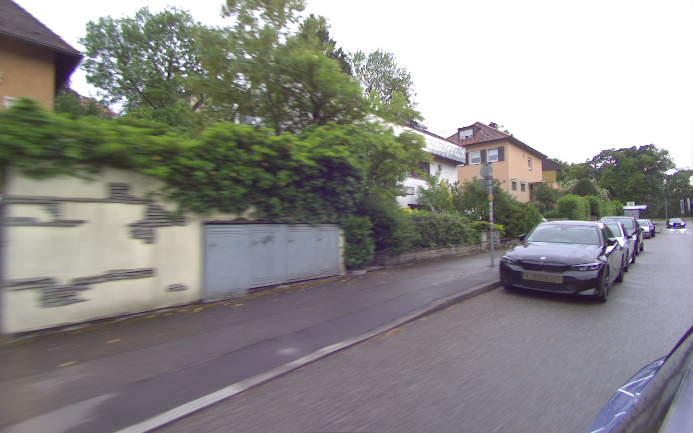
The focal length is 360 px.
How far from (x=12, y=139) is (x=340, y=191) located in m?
5.50

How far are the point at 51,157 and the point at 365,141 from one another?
22.6 feet

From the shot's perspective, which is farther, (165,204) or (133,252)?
(165,204)

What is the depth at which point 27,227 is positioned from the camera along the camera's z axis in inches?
175

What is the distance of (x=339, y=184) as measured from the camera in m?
8.01

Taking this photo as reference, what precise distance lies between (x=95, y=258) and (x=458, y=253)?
11.3 metres

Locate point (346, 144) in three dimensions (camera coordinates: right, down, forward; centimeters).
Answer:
(10, -146, 795)

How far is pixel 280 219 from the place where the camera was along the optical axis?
7221mm

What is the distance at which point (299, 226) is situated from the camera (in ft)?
24.9

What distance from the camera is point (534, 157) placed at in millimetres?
39246

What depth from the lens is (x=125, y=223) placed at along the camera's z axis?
5.22 metres

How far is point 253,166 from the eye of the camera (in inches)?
258

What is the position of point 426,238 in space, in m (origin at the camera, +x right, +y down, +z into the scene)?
(2.69, 0.80, 11.38)

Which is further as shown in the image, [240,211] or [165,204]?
[240,211]

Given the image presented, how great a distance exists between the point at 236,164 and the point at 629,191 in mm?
97676

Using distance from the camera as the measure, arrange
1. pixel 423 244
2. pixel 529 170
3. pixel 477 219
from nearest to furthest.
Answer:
pixel 423 244
pixel 477 219
pixel 529 170

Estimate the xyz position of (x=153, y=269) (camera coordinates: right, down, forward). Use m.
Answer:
(-2.86, 0.83, 5.43)

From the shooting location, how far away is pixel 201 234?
6.05 meters

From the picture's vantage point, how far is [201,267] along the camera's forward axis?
602cm

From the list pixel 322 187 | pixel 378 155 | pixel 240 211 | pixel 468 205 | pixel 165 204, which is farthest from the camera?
pixel 468 205

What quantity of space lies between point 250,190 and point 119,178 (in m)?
2.20

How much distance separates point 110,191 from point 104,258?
902 mm

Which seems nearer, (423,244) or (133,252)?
(133,252)
